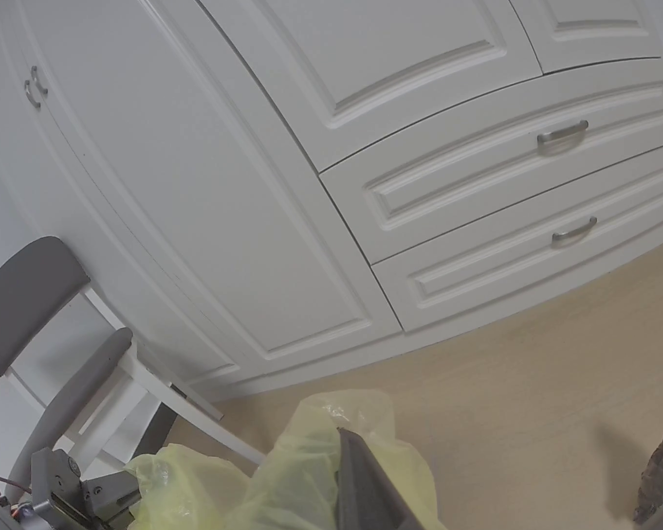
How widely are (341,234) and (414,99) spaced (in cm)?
23.8

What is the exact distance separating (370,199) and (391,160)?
2.69 inches

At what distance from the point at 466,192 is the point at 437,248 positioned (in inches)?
4.17

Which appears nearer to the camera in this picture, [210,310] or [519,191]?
[519,191]

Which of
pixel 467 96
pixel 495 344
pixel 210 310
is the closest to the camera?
pixel 467 96

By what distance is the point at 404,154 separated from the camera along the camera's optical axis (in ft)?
1.184

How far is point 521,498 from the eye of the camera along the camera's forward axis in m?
0.208

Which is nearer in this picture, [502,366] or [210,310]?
[502,366]

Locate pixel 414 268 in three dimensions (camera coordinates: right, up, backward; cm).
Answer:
(15.2, -0.4, -45.1)

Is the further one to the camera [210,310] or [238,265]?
[210,310]

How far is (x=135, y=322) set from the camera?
0.599 meters

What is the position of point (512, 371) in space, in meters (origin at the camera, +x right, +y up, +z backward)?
(0.348, -0.190, -0.390)

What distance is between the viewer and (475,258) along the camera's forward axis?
0.429m

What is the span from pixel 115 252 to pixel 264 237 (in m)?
0.395

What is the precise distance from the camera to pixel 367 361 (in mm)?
596

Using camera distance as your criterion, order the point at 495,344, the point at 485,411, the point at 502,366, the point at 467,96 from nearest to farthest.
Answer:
the point at 467,96 → the point at 485,411 → the point at 502,366 → the point at 495,344

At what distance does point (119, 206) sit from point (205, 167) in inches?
9.35

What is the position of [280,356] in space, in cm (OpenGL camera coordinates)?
(-12.9, -22.9, -60.1)

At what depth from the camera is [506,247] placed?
41.0 cm

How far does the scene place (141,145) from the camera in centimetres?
37.5

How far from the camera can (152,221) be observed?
447mm

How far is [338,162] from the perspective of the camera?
0.380 metres

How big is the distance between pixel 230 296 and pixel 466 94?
0.564 m
